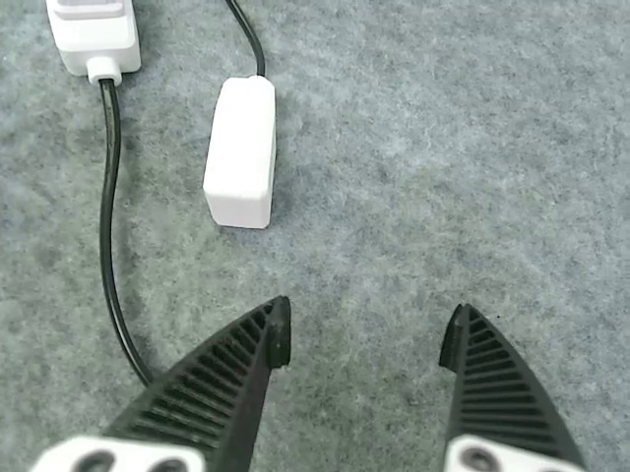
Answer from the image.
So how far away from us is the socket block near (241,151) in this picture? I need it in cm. Its depth is about 15cm.
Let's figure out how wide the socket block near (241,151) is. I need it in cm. It measures about 2cm.
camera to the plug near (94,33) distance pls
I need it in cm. Approximately 17cm.
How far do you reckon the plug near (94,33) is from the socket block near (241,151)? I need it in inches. 3in
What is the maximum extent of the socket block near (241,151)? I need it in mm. That's around 56mm.
